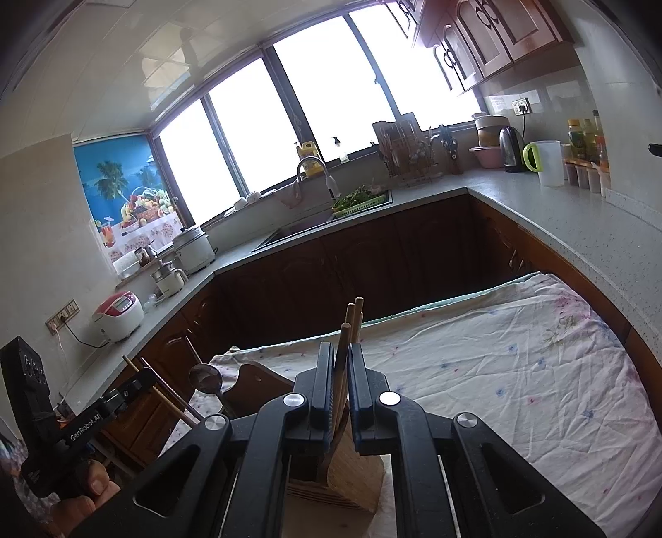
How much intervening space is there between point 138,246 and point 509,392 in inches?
86.01

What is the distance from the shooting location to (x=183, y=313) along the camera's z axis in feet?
3.691

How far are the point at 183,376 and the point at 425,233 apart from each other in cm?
132.8

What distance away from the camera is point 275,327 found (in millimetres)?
1508

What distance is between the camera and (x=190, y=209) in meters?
2.047

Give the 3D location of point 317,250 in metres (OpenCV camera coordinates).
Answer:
(-0.089, -0.160, 1.221)

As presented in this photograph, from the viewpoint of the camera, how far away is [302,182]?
1584 millimetres

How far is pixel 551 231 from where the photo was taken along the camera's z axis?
394mm

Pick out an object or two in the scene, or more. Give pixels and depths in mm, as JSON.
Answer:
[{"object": "floral cloth", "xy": [517, 356], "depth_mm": 276}, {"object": "metal spoon", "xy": [206, 379], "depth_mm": 217}]

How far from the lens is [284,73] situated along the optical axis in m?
1.384

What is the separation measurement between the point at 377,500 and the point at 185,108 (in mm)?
2598

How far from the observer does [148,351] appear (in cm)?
87.4

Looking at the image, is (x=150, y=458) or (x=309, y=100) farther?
(x=309, y=100)

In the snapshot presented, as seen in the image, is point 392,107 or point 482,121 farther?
point 392,107

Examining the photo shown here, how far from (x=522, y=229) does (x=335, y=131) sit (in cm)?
147.6

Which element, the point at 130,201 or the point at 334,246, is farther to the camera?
the point at 130,201

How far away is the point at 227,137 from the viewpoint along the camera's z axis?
1706mm

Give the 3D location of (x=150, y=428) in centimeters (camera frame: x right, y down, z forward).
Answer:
(-79.7, 62.2, 74.2)
